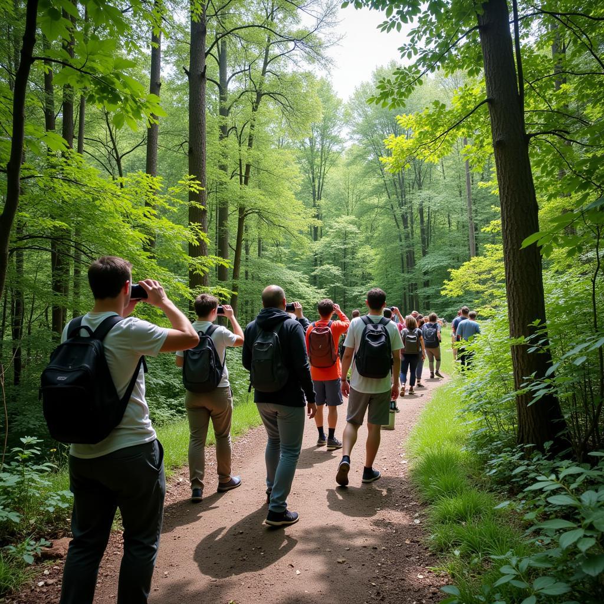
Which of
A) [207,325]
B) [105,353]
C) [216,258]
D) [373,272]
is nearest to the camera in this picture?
[105,353]

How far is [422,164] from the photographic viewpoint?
1244 inches

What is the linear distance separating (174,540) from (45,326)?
10.6m

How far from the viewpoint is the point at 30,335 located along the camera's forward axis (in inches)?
294

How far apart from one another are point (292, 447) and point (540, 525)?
6.93ft

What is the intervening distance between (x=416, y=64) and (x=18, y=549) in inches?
255

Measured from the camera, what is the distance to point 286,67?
14.6m

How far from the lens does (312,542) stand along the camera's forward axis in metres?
3.14

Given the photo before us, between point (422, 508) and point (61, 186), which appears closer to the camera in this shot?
point (422, 508)

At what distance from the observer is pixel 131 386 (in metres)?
2.05

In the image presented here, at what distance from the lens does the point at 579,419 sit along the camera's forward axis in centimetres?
383

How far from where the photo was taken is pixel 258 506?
3.88 meters

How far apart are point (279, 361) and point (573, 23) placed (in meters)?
5.14

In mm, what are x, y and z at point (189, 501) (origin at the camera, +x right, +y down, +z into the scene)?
(-1234, 2182, 4070)

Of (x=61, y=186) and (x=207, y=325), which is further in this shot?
(x=61, y=186)

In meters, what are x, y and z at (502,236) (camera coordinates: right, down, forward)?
(2.12, -0.69, 3.92)

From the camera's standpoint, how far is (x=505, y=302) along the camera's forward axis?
20.8 ft

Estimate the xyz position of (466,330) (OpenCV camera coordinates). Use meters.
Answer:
(4.33, 0.75, 9.79)

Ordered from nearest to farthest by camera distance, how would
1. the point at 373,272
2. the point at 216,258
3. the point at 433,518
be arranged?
the point at 433,518 < the point at 216,258 < the point at 373,272

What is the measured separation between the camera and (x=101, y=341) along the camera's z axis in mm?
1947

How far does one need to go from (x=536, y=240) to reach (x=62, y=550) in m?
4.36

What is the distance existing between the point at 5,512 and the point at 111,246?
11.6 ft

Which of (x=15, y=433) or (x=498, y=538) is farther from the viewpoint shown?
(x=15, y=433)
